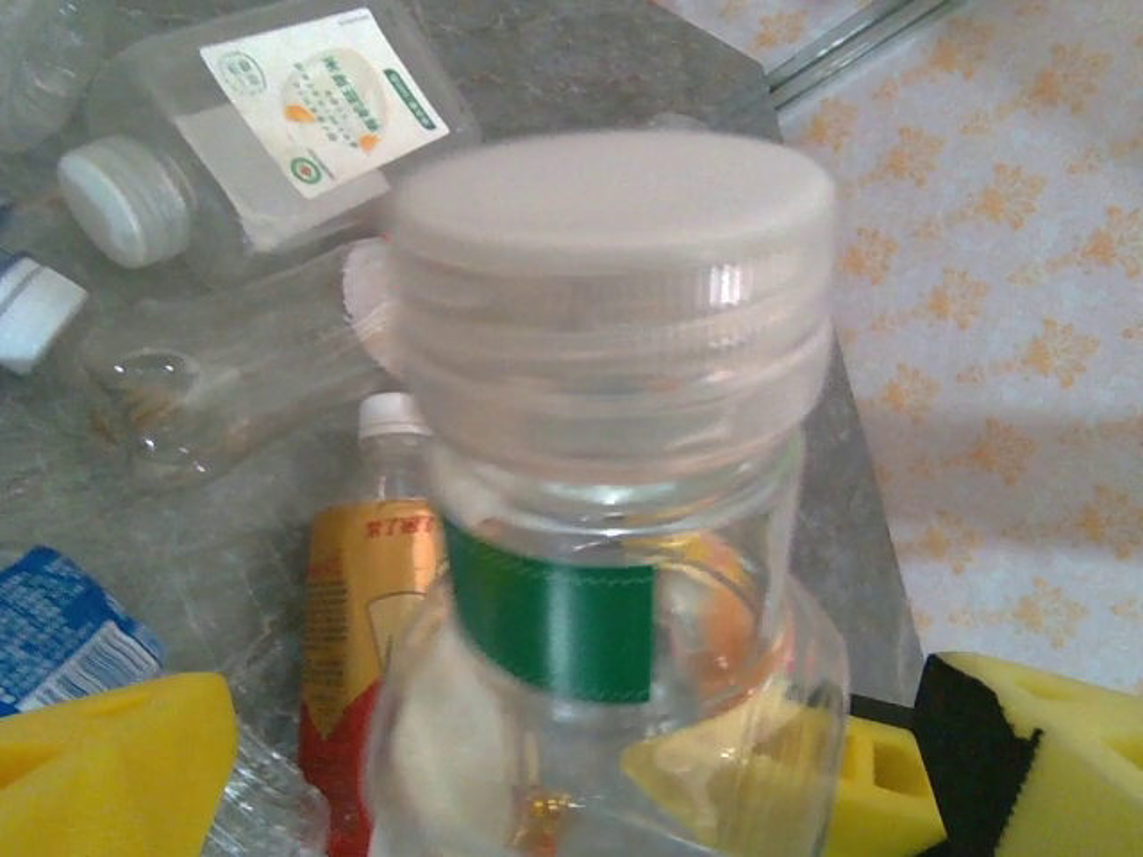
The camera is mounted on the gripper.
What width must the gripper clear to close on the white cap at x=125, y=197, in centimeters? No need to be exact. About 4 centimeters.
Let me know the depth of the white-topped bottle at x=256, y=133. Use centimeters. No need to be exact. About 25 centimeters.
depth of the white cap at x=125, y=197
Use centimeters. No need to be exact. About 22 centimeters.
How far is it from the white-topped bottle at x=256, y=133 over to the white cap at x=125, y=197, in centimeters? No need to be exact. About 5 centimeters.
